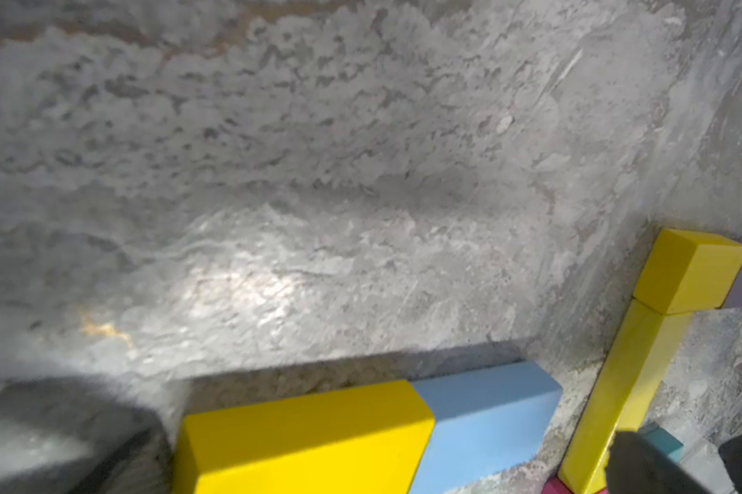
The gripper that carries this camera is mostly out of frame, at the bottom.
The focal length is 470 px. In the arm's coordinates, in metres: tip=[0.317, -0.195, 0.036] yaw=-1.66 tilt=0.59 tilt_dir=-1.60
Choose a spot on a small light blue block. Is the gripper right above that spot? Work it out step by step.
Small light blue block: pixel (491, 405)
Spot straight below the gripper: (336, 389)
Error right in the picture: about 0.044 m
Error up in the picture: about -0.023 m
Picture right, in the arm's axes = (cos(yaw), sin(yaw)) = (cos(-1.66), sin(-1.66)) = (-0.089, -0.996)
Picture up, in the arm's axes = (-sin(yaw), cos(yaw)) = (0.996, -0.089)
Move = error right * picture right + error up * picture up = 0.044 * (-0.089, -0.996) + (-0.023) * (0.996, -0.089) = (-0.027, -0.042) m
Target = tip + move = (0.317, -0.195) + (-0.027, -0.042) = (0.290, -0.237) m
Length of the move = sqrt((-0.027)^2 + (-0.042)^2) = 0.050 m
Lined up (within 0.02 m)? 0.050 >= 0.02, so no
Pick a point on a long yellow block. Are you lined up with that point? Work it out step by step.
Long yellow block: pixel (292, 469)
Spot straight below the gripper: (336, 389)
Error right in the picture: about -0.016 m
Error up in the picture: about -0.004 m
Picture right, in the arm's axes = (cos(yaw), sin(yaw)) = (cos(-1.66), sin(-1.66)) = (-0.089, -0.996)
Picture up, in the arm's axes = (-sin(yaw), cos(yaw)) = (0.996, -0.089)
Move = error right * picture right + error up * picture up = -0.016 * (-0.089, -0.996) + (-0.004) * (0.996, -0.089) = (-0.003, 0.016) m
Target = tip + move = (0.317, -0.195) + (-0.003, 0.016) = (0.314, -0.179) m
Length of the move = sqrt((-0.003)^2 + 0.016^2) = 0.016 m
Lined up (within 0.02 m)? 0.016 < 0.02, so yes
